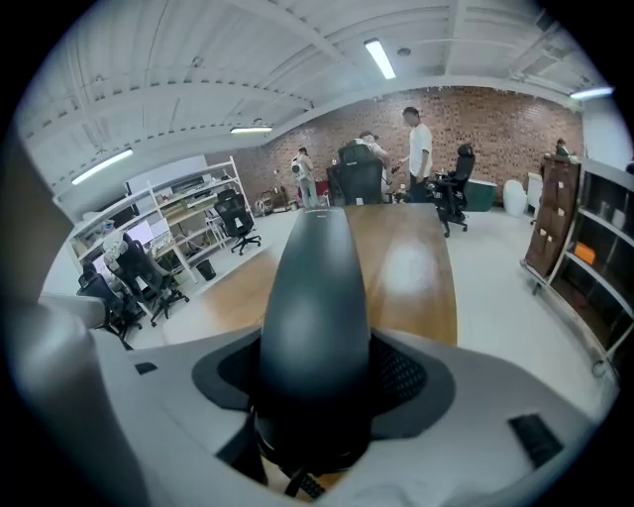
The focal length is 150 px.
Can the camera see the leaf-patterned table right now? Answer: no
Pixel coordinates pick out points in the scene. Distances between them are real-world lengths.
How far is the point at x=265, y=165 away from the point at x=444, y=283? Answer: That's roughly 5.68m.
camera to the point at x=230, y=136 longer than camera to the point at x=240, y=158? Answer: no
